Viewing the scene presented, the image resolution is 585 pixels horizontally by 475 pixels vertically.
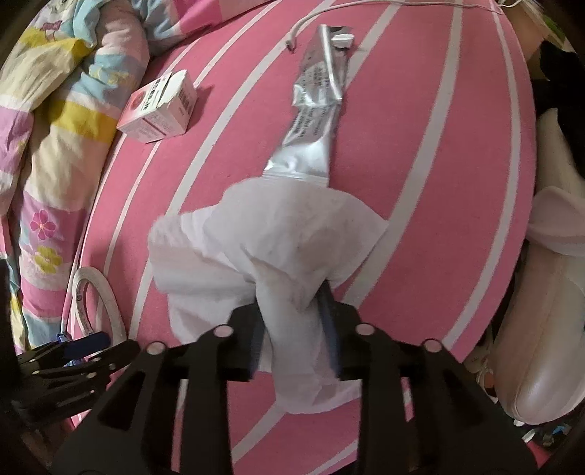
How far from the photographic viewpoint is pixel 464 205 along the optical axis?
0.332 feet

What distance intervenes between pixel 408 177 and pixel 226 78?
0.158m

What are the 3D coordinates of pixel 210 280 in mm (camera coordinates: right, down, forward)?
(-44, 25, 112)

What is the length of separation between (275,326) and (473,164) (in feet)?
0.478

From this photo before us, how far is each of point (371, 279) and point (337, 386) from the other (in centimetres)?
6.4

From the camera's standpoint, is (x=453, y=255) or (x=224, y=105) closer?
(x=453, y=255)

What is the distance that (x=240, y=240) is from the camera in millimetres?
108

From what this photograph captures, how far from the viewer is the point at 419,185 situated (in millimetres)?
108

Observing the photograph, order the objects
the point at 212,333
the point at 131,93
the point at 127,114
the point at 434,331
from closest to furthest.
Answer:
the point at 212,333 → the point at 434,331 → the point at 127,114 → the point at 131,93

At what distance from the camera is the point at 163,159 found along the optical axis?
0.152 metres

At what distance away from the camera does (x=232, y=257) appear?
0.110 meters

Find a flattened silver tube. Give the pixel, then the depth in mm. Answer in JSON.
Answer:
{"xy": [310, 120], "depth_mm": 115}

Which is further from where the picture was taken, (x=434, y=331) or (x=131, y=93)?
(x=131, y=93)

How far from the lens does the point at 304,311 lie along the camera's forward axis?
10.0cm

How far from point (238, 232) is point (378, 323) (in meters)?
0.088

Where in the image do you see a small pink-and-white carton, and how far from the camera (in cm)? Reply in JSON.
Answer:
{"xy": [159, 108], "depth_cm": 11.9}

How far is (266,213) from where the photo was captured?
10.7 centimetres

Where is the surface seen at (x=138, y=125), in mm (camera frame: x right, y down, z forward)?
(-123, -86, 131)

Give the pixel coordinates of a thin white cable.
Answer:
(348, 5)

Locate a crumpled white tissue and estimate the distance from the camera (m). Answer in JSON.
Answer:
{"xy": [270, 238], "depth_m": 0.103}

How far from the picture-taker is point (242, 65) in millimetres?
145
